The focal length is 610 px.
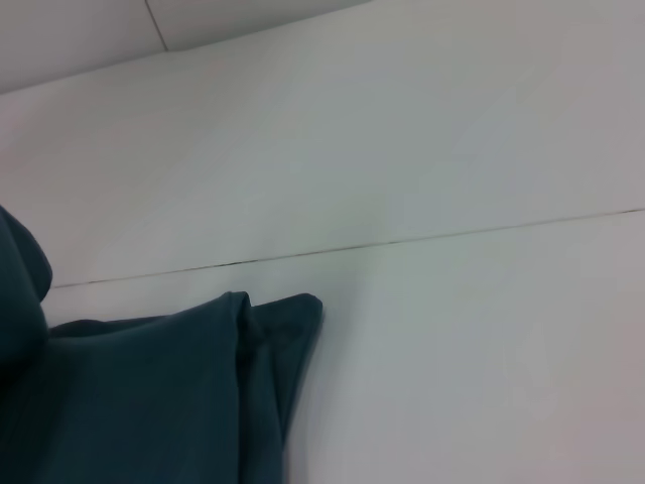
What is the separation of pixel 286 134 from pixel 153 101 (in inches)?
11.47

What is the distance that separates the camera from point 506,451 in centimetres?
24.5

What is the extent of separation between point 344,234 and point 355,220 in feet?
0.06

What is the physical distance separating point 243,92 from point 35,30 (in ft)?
1.61

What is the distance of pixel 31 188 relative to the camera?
0.66 meters

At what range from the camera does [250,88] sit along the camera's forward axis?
2.366ft

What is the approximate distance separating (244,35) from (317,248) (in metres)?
0.62

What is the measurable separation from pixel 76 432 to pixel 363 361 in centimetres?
15.3

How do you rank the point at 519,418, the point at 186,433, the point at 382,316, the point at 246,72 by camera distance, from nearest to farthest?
the point at 519,418 → the point at 186,433 → the point at 382,316 → the point at 246,72

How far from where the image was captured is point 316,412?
29.0 cm

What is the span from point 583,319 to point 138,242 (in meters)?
0.34

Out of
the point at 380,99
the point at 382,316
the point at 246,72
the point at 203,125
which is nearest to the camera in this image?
the point at 382,316

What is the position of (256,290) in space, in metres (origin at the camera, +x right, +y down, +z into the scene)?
(-0.046, 0.029, 0.388)

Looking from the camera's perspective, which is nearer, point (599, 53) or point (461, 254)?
point (461, 254)

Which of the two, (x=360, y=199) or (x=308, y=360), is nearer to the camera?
(x=308, y=360)

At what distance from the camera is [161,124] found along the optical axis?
0.70m

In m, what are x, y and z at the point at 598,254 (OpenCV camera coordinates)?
(0.141, 0.005, 0.323)

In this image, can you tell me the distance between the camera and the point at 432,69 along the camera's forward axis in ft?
1.98

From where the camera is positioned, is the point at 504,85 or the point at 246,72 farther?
the point at 246,72

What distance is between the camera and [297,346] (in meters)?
0.32

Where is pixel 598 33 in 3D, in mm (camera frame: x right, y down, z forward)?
(241, -189, 552)

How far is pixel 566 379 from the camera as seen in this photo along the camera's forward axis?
10.40 inches

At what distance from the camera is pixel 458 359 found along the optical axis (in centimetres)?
29.1
